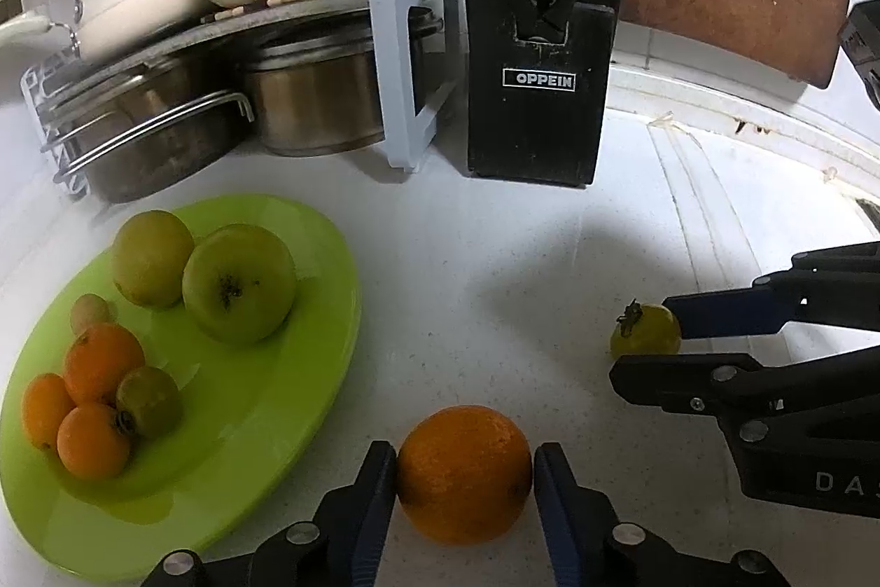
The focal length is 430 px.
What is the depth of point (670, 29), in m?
0.27
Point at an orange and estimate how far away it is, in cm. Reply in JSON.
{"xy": [465, 473], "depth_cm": 10.7}
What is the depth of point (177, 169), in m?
0.29
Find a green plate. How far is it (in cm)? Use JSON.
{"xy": [302, 401], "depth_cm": 14.3}
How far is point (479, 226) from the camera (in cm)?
23.3
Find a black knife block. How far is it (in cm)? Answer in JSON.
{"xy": [540, 44], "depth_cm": 19.8}
